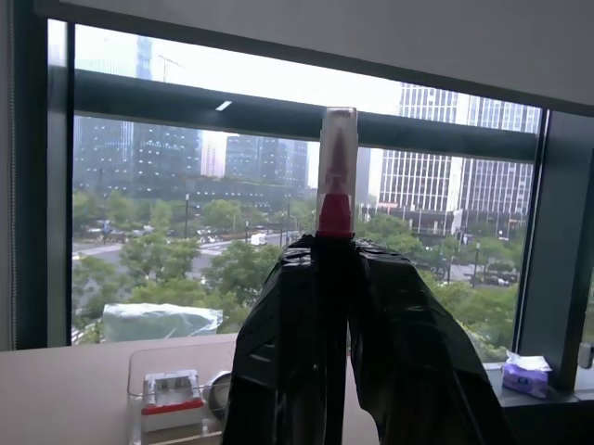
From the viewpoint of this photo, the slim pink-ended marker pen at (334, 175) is 90 mm away.
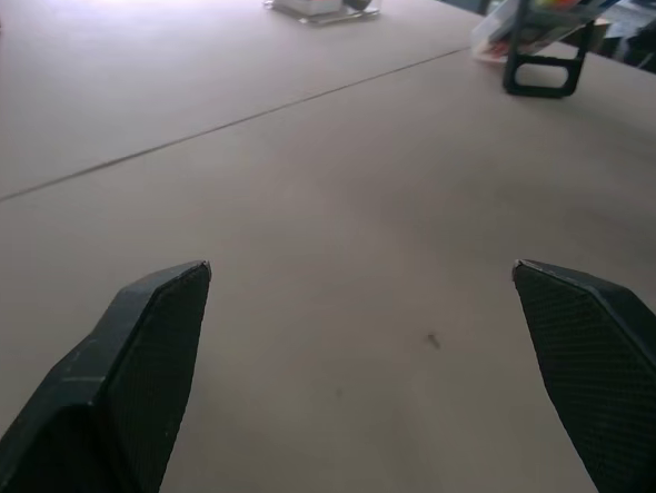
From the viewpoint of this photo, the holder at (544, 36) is 429 mm away.
